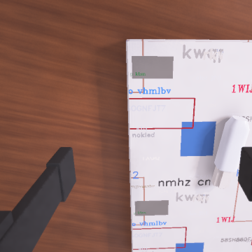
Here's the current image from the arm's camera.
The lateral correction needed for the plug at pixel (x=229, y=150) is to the right.
